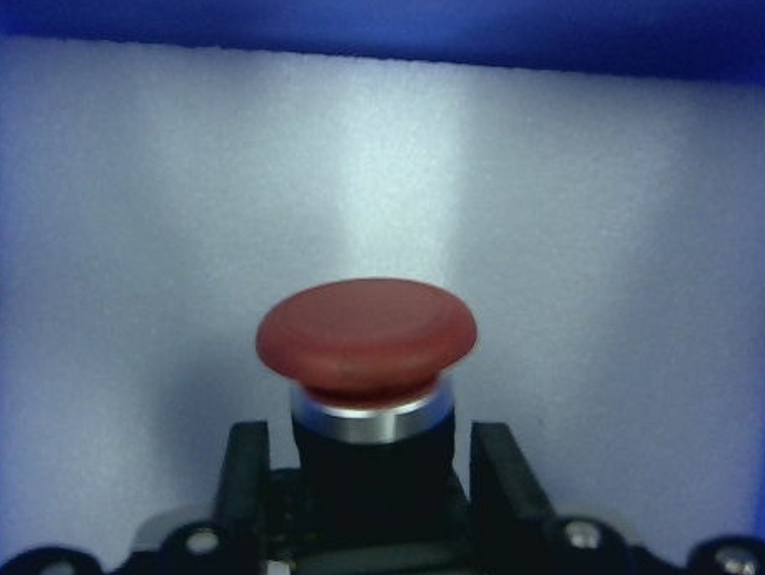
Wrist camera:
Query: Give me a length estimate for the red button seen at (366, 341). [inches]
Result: ~1.6in
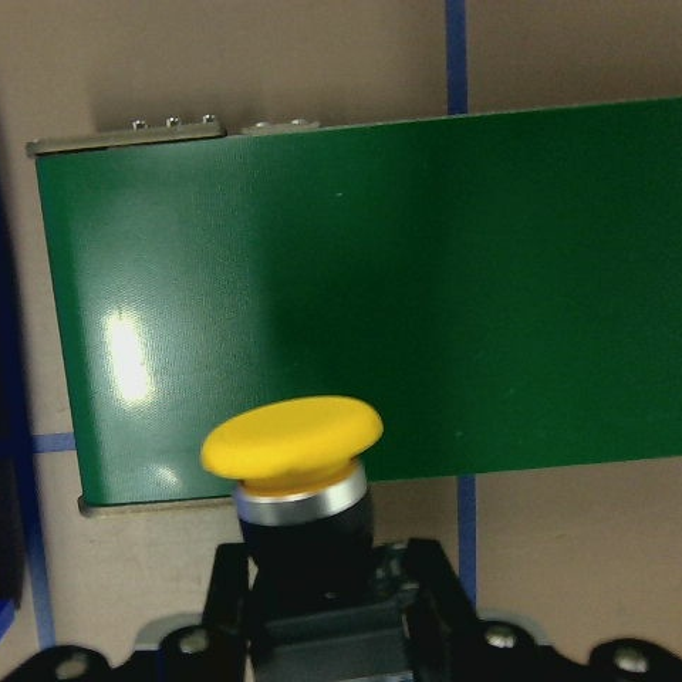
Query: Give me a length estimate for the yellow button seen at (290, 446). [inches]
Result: ~1.7in
